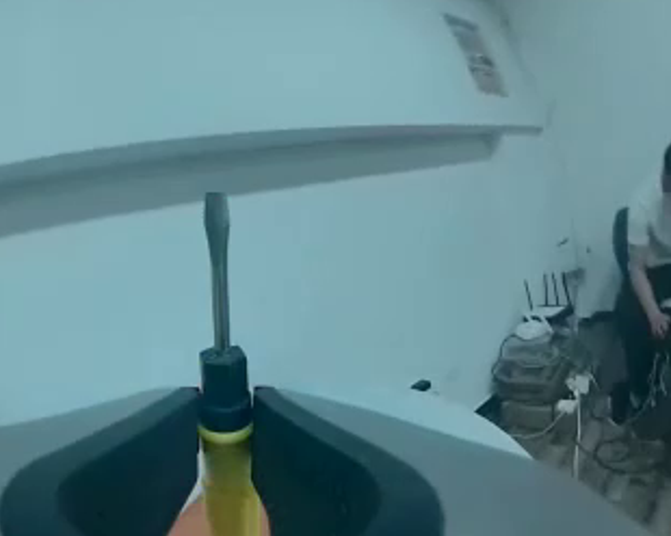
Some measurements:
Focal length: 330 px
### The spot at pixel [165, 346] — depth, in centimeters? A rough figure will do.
86 centimeters or so.

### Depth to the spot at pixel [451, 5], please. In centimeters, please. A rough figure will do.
I'd estimate 175 centimeters.

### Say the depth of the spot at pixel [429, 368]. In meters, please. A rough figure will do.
The camera is 1.47 meters from the spot at pixel [429, 368].

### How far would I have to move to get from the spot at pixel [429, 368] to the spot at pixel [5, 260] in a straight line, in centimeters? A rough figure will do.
Straight line: 163 centimeters.

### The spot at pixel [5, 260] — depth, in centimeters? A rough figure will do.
About 61 centimeters.

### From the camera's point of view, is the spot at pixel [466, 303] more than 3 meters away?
No.

